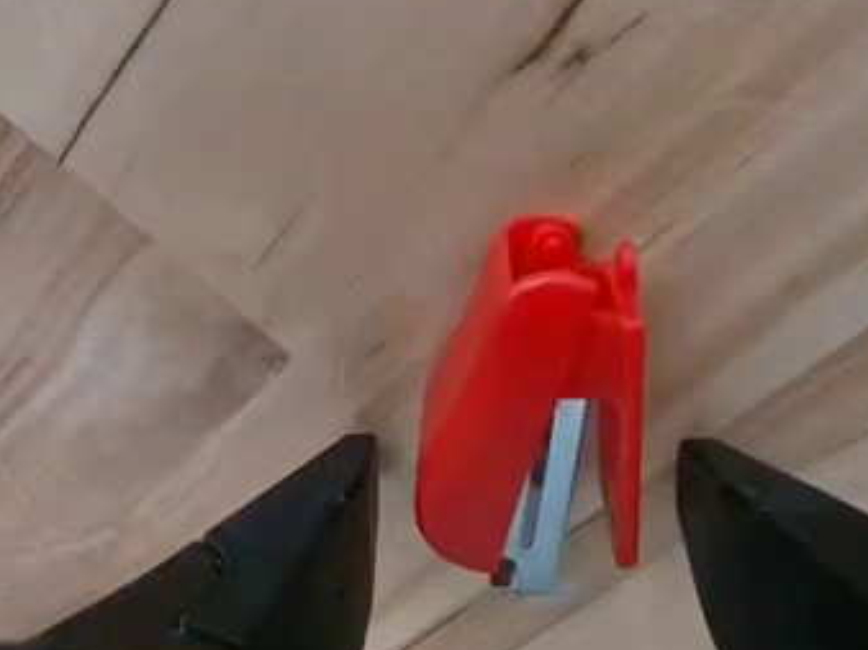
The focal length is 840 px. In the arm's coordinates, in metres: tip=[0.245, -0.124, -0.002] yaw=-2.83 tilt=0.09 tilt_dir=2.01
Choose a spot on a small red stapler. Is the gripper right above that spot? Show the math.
Small red stapler: pixel (530, 402)
Going straight down, the gripper lands at: (529, 479)
Gap right in the image ~ -0.002 m
Gap up in the image ~ 0.021 m
Image right, in the arm's axes = (cos(yaw), sin(yaw)) = (cos(-2.83), sin(-2.83)) = (-0.952, -0.307)
Image up, in the arm's axes = (-sin(yaw), cos(yaw)) = (0.307, -0.952)
Move = gap right * image right + gap up * image up = -0.002 * (-0.952, -0.307) + 0.021 * (0.307, -0.952) = (0.008, -0.019) m
Goal = tip + move = (0.245, -0.124) + (0.008, -0.019) = (0.253, -0.143) m
Distance to move = sqrt(0.008**2 + (-0.019)**2) = 0.021 m
Lined up (within 0.02 m)? 0.021 >= 0.02, so no
